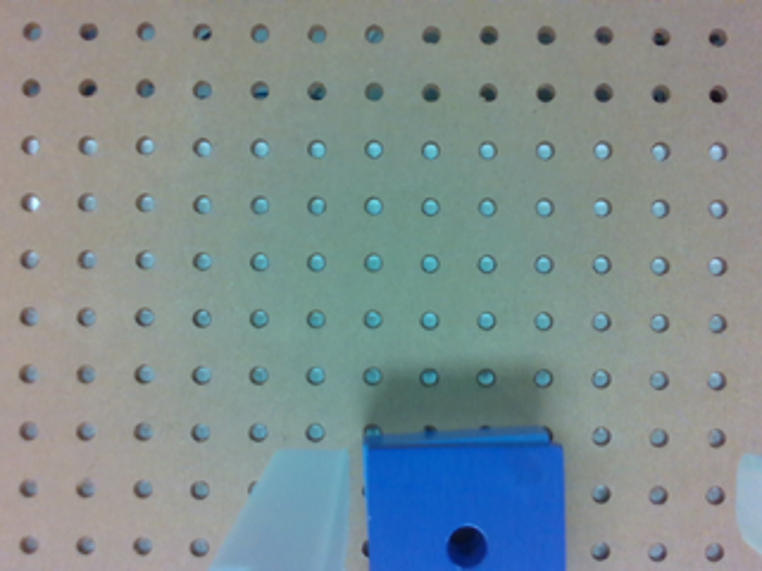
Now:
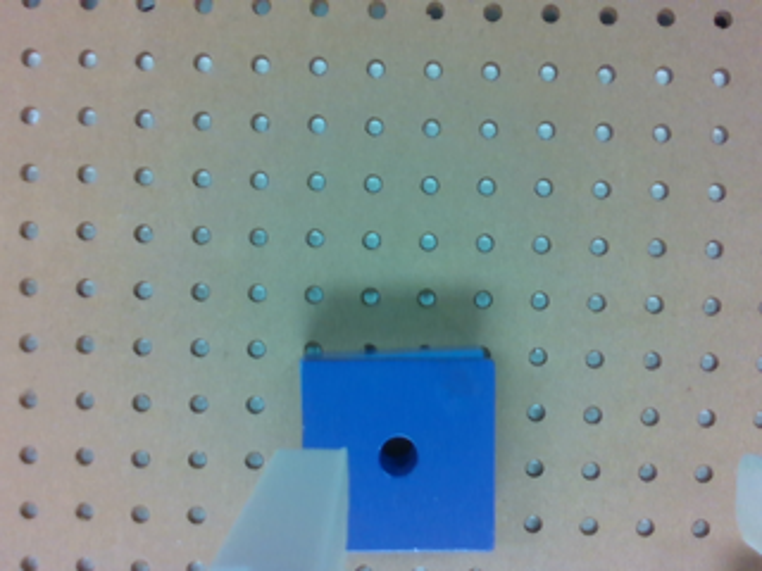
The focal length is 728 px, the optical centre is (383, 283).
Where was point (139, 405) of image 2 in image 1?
[197, 492]
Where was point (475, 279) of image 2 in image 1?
[534, 358]
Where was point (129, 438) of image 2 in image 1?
[188, 527]
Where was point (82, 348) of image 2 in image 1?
[140, 435]
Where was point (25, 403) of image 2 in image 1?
[82, 492]
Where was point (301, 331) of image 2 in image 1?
[360, 414]
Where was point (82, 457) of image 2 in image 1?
[139, 547]
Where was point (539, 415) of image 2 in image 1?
[604, 496]
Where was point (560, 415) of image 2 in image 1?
[626, 496]
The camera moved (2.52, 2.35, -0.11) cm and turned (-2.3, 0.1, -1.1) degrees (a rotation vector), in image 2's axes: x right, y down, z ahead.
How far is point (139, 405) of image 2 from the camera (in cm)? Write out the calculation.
In image 1: (197, 492)
Lens distortion: small
Without the rotation = (197, 492) rotated by (2.3, -0.1, 1.1) degrees = (194, 457)
Shift in x = 194 - 139 = 55 px
Pixels from centre = 194 - 383 = -189 px
Depth = (focal length · move right - pixels from centre · move ahead) / shift = (728 · 2.52 - (-189) · (-0.11)) / 55 = (1834.56 - 20.79) / 55 = 1813.77 / 55 = 33.0 cm
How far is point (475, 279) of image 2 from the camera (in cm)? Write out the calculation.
In image 1: (534, 358)
Lens distortion: small
Without the rotation = (534, 358) rotated by (2.3, -0.1, 1.1) degrees = (531, 331)
Shift in x = 531 - 475 = 56 px
Pixels from centre = 531 - 383 = 148 px
Depth = (focal length · move right - pixels from centre · move ahead) / shift = (728 · 2.52 - 148 · (-0.11)) / 56 = (1834.56 - (-16.28)) / 56 = 1850.84 / 56 = 33.1 cm
